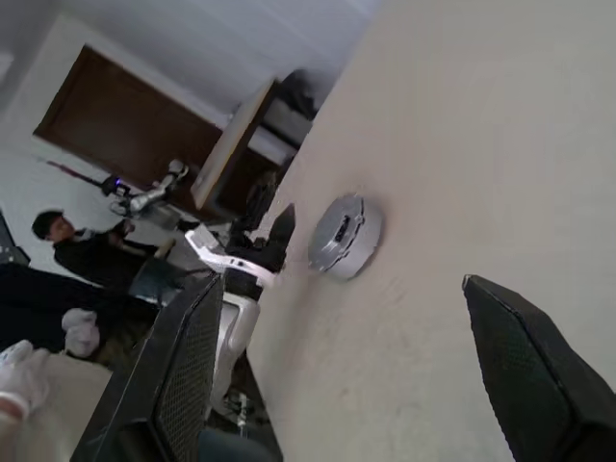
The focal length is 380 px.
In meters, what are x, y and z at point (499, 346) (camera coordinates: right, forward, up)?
(0.044, 0.085, -0.026)

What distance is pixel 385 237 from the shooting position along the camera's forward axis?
0.353 metres

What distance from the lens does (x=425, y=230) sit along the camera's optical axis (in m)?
0.309

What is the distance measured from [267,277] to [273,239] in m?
0.051

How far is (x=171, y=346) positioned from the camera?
0.233 ft

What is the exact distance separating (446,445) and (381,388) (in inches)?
2.53

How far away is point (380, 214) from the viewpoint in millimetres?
371

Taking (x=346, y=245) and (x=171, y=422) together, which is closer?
(x=171, y=422)

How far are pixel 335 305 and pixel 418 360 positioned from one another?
0.122m

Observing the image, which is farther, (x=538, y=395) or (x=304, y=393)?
(x=304, y=393)

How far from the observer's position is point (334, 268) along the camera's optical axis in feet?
1.205

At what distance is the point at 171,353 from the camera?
0.228 feet

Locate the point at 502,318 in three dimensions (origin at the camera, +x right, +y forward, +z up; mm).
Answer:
(44, 83, -19)

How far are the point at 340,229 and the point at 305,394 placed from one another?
15.5 centimetres

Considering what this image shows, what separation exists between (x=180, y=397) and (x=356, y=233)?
0.969 feet

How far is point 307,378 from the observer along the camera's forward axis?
1.148 feet

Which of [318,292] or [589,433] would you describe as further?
[318,292]

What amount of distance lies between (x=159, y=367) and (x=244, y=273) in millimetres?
342

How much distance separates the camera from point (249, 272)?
1.335ft

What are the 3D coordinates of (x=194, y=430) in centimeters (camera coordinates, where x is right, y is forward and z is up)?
(-2.1, 7.4, -3.9)

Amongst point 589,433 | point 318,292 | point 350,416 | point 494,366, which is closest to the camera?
point 589,433

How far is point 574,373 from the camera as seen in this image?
66 mm

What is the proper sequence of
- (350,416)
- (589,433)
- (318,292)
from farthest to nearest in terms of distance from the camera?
(318,292)
(350,416)
(589,433)
